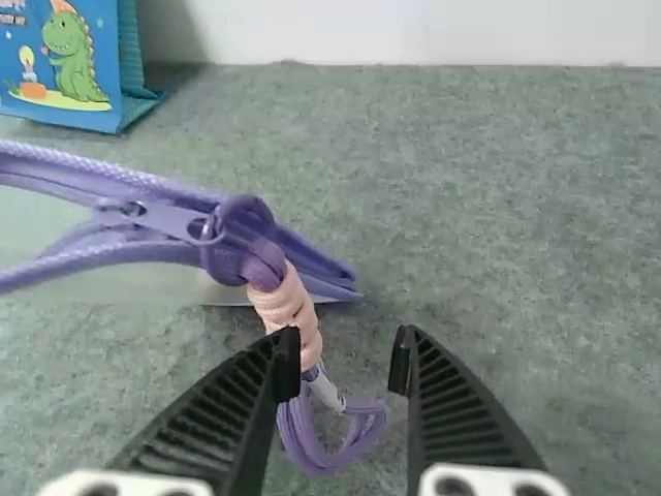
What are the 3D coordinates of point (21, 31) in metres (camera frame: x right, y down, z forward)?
(-0.351, -0.239, 0.507)

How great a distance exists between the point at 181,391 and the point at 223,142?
0.253 meters

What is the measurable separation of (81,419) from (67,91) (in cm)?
38.1

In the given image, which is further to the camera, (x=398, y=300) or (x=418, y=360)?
(x=398, y=300)

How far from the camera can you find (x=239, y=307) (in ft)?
1.033

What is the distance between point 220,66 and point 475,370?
1.533ft

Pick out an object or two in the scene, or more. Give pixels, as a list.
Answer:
- peach-and-purple zipper tassel (280,295)

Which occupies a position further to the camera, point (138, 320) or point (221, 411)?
point (138, 320)

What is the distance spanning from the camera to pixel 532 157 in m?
0.351

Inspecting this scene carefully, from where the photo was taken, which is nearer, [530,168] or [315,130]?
[530,168]

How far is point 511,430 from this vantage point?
0.284 feet

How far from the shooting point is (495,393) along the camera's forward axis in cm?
24.4

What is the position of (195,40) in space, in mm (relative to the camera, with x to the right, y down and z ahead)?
(-173, -247, 555)

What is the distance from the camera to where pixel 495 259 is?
29.8cm

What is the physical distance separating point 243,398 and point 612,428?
7.98 inches

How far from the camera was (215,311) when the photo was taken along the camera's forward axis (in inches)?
12.48

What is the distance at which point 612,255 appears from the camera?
283 mm

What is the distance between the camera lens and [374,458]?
236 millimetres
